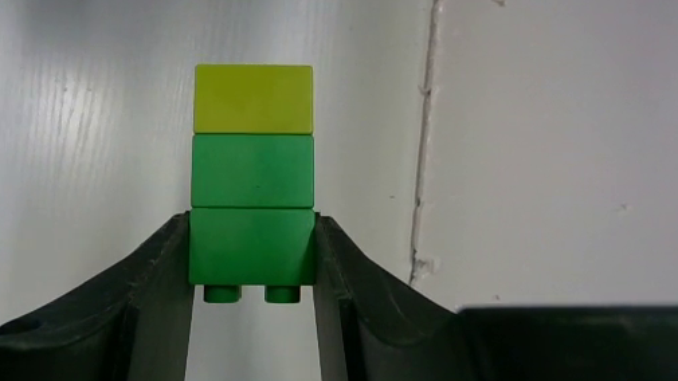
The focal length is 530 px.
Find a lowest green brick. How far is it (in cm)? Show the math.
Pixel: (253, 244)
Opposite edges: (252, 209), (252, 285)
Apparent span = 285 - 209 = 76 px
Physical span ≈ 1.9 cm
Distance from the camera = focal length × physical span / apparent span = 530 × 1.9 / 76 = 13.2 cm
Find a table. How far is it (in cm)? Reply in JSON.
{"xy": [430, 83], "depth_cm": 30.3}
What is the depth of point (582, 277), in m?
0.33
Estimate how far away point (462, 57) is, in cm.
31.0
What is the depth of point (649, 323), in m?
0.03
